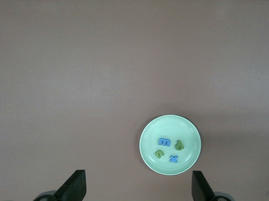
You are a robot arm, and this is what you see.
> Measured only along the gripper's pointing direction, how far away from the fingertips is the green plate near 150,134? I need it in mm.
436
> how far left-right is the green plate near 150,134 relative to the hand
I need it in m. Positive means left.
-0.011
